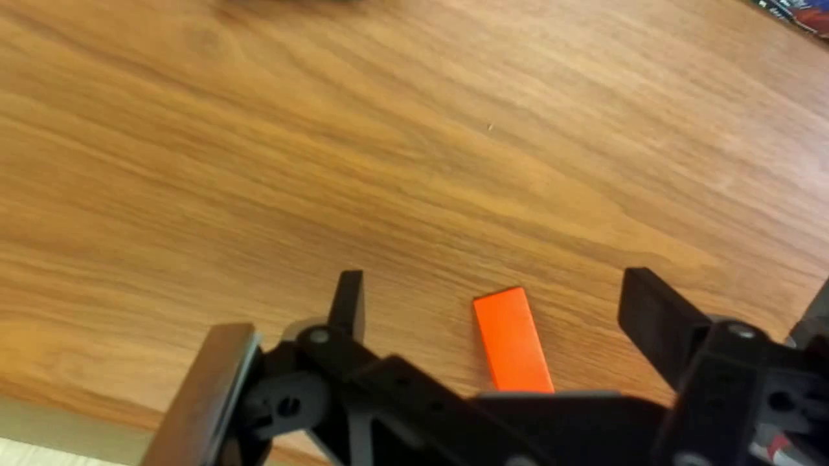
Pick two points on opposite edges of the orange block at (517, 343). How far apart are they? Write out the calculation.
Physical size ≈ 3.3 cm
Edges: (484, 353), (539, 337)
Size in the image = sqrt((539 - 484)^2 + (353 - 337)^2) = 57 px
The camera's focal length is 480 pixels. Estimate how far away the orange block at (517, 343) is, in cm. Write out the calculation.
Distance = focal length * physical size / size in the image = 480 * 3.3 / 57 = 27.8 cm
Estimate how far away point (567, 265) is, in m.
0.276
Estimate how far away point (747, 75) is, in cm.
24.9
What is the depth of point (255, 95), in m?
0.231
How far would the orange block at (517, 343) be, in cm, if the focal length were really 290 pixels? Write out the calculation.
Distance = focal length * physical size / size in the image = 290 * 3.3 / 57 = 16.8 cm
